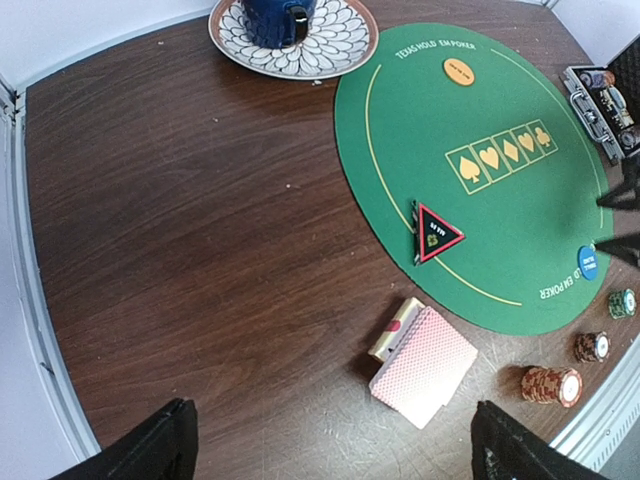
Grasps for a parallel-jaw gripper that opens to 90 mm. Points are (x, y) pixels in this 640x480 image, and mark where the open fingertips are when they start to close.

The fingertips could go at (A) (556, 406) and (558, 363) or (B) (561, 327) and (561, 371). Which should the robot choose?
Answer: A

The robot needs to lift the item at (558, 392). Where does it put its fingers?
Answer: [[545, 413], [555, 358]]

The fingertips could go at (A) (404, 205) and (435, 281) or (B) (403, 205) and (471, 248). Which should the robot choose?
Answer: B

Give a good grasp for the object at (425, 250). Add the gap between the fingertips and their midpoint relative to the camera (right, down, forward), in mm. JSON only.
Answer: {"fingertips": [[407, 199], [442, 265]], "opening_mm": 78, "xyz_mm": [100, -18, 338]}

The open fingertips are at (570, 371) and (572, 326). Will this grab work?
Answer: No

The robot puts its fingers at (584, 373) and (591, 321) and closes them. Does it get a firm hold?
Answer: Yes

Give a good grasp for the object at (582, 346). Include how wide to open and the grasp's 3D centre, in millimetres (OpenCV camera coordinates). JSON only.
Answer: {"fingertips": [[587, 368], [589, 325]], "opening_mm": 58, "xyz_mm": [348, 130, 345]}

